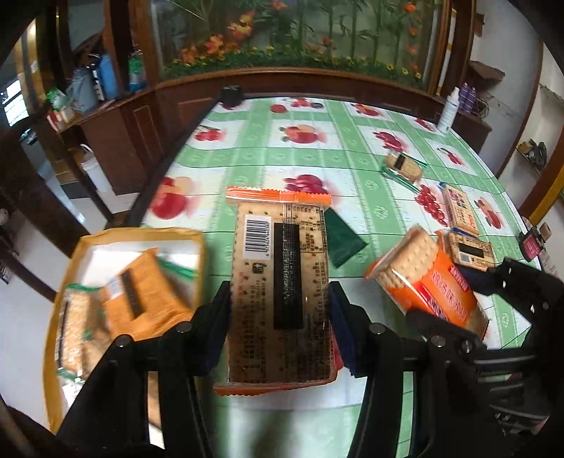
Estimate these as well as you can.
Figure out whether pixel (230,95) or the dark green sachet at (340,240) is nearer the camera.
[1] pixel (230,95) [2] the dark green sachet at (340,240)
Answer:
2
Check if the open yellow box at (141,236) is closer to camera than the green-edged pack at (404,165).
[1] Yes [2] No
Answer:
1
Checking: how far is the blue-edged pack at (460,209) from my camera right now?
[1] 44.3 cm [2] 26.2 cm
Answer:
2
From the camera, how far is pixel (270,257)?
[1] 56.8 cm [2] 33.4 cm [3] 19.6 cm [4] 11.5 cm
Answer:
4
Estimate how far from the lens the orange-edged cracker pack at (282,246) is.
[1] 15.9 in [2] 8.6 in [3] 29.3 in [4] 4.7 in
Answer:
4
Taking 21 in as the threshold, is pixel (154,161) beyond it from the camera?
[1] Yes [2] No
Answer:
1
